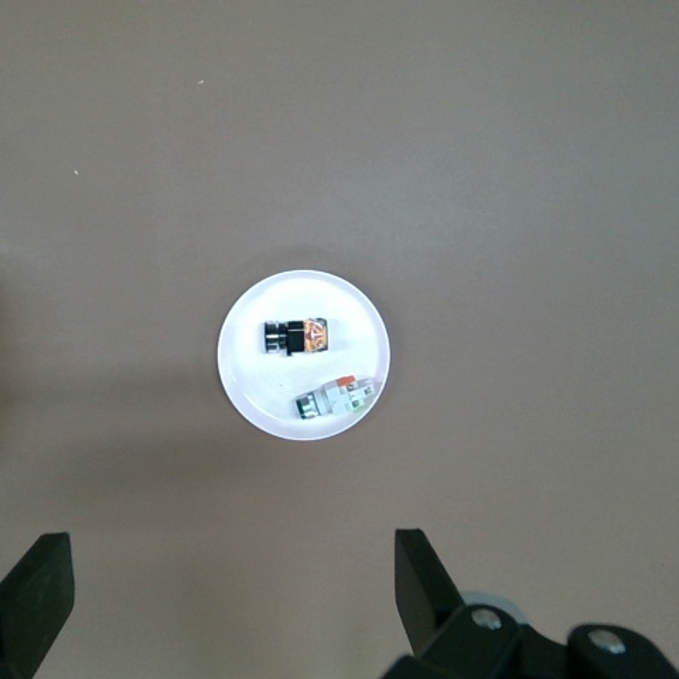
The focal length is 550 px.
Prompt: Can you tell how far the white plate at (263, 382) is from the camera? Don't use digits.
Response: sixty-one centimetres

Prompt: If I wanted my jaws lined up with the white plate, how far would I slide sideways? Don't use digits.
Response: right one centimetre

